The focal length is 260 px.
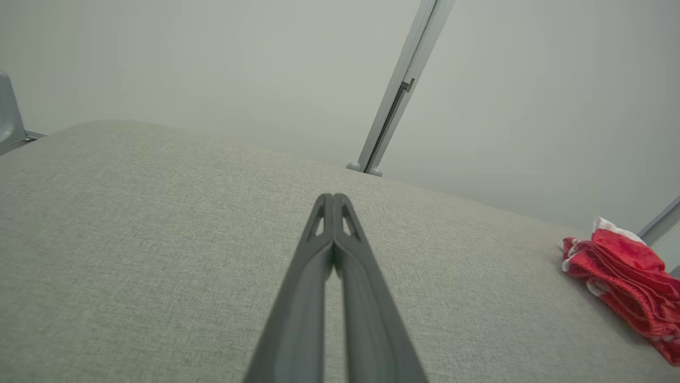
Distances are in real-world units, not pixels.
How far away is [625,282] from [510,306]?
6.33 inches

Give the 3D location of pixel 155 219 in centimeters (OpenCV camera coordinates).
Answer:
(-16.8, 3.2, 23.8)

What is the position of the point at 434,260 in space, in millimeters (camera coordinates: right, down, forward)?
(108, 86, 293)

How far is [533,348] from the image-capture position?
0.233 m

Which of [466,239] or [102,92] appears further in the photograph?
[102,92]

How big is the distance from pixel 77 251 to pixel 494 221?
521mm

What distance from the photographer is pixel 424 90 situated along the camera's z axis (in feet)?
2.199

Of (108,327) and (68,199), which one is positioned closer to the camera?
(108,327)

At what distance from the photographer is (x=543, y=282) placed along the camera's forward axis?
0.319 m

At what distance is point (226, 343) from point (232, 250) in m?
0.079

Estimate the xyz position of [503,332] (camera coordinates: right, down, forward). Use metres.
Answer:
(0.154, 0.138, 0.238)

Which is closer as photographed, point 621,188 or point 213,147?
point 213,147

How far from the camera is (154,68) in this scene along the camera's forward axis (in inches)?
25.15

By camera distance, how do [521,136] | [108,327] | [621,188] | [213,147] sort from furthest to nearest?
[621,188] → [521,136] → [213,147] → [108,327]

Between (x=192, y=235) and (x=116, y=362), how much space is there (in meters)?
0.105

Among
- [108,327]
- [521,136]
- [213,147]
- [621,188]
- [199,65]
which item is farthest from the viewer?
[621,188]

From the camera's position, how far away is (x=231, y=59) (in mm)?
631

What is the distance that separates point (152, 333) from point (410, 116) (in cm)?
68.8

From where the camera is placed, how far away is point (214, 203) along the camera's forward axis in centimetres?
27.5

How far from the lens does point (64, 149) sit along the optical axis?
29.5 cm

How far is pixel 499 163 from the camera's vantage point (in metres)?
0.776

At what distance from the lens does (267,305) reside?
20.0cm

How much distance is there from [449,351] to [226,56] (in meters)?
0.708
